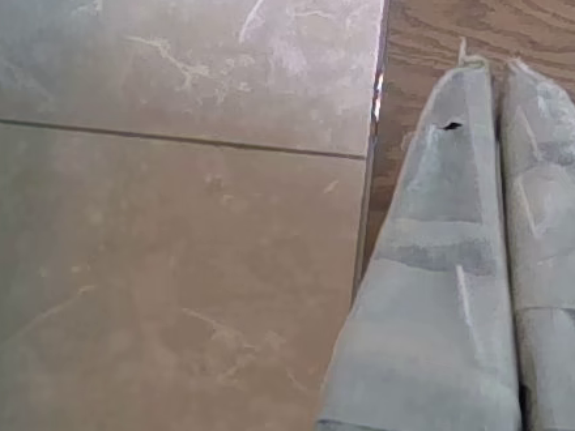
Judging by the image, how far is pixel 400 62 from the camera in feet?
1.946

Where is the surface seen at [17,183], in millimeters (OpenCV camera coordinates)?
(-186, -24, 625)

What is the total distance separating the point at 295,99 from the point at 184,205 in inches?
4.23

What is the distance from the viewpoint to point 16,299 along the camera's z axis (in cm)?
62.3

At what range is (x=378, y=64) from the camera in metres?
0.594

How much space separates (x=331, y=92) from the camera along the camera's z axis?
0.597 metres

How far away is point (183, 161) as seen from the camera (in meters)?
0.608

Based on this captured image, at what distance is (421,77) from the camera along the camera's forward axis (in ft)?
1.927

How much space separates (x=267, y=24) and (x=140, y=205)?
15.6 centimetres

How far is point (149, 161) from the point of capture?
0.611 m

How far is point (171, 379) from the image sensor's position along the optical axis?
60.5cm

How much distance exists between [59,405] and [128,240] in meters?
0.121

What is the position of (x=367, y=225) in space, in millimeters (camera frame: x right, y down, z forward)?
(57, 7, 579)

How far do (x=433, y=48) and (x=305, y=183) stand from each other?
133mm

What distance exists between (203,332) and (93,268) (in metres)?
0.089

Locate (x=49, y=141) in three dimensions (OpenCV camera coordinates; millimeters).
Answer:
(-165, -54, 622)

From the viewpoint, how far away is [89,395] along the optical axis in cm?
61.4

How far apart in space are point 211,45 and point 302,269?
17.3 centimetres
